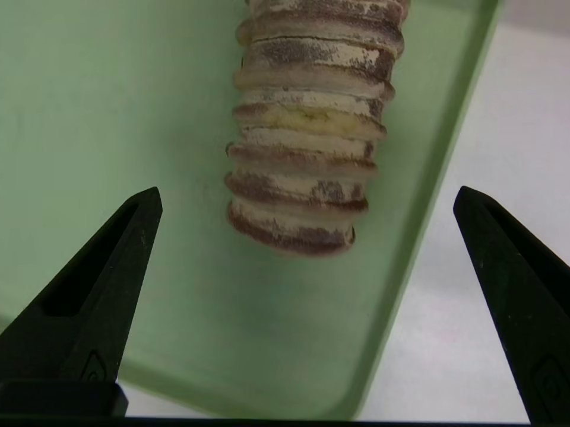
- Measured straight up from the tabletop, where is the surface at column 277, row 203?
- 4.5 cm
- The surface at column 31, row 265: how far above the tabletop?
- 0.0 cm
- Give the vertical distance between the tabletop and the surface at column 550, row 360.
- 11.9 cm
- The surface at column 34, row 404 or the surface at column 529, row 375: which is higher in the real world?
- The surface at column 34, row 404
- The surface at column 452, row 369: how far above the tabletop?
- 0.0 cm
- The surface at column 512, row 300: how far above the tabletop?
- 10.5 cm
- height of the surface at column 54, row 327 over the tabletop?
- 13.6 cm
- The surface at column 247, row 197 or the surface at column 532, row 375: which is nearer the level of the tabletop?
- The surface at column 247, row 197
